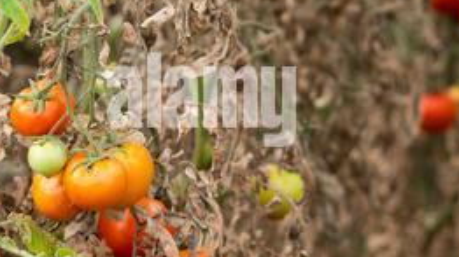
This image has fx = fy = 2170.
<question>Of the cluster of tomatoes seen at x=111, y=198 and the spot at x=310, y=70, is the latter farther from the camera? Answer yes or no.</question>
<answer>Yes.</answer>
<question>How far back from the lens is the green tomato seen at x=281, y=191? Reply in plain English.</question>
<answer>In this image, the depth of the green tomato seen at x=281, y=191 is roughly 215.9 centimeters.</answer>
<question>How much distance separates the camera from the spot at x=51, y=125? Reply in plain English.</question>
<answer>The range from the camera to the spot at x=51, y=125 is 186.3 centimeters.</answer>
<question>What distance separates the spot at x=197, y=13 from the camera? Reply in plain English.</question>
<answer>The estimated depth of the spot at x=197, y=13 from the camera is 189.0 centimeters.</answer>
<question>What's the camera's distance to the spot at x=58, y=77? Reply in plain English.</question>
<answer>In this image, the depth of the spot at x=58, y=77 is roughly 185.0 centimeters.</answer>
